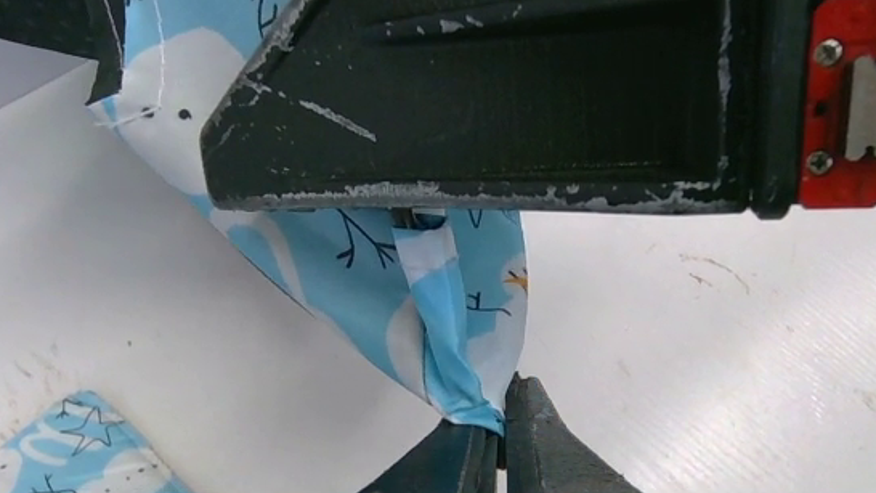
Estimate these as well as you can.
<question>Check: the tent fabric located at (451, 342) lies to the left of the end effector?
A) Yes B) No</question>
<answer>A</answer>
